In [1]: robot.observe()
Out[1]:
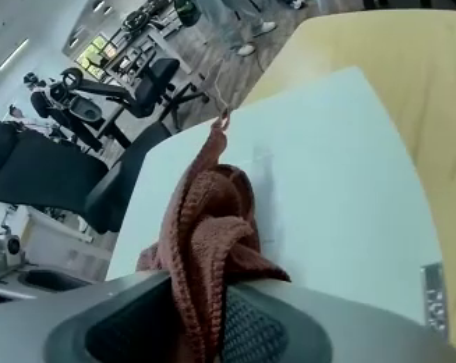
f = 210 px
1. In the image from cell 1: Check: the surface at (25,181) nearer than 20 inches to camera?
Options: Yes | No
No
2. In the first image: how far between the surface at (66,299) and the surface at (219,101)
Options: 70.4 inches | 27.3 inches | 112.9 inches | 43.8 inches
70.4 inches
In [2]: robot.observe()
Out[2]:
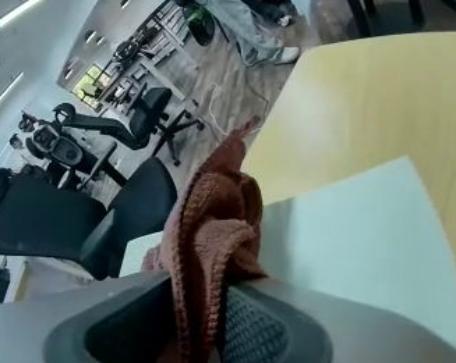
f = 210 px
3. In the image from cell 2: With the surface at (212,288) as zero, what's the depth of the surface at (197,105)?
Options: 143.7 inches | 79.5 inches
79.5 inches
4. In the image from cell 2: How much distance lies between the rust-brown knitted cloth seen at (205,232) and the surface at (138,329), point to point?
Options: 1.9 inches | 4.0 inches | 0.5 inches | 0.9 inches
1.9 inches
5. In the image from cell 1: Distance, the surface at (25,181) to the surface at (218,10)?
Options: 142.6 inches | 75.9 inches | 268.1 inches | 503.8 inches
75.9 inches
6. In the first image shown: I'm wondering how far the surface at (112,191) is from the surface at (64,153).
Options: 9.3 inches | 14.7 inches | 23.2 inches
23.2 inches
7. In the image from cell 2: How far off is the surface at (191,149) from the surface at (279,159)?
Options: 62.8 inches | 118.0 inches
62.8 inches
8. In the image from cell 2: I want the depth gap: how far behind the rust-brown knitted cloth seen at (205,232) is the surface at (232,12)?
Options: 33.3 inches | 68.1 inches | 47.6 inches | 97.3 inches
47.6 inches
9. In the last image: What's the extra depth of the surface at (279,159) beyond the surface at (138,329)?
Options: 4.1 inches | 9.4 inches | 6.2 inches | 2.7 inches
6.2 inches
